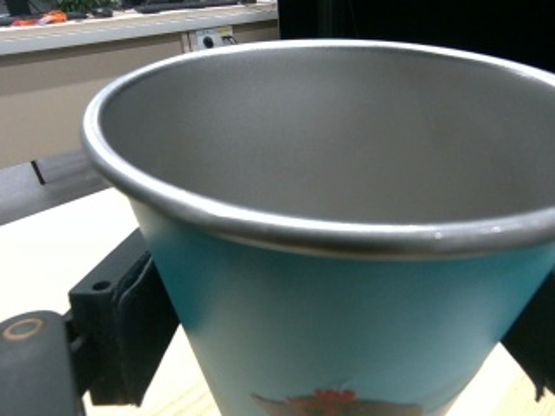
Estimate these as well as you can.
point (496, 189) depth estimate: 0.09 m
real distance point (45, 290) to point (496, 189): 0.32 m
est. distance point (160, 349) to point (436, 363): 0.06 m
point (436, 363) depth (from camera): 0.06 m
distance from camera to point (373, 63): 0.11 m
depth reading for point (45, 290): 0.30 m
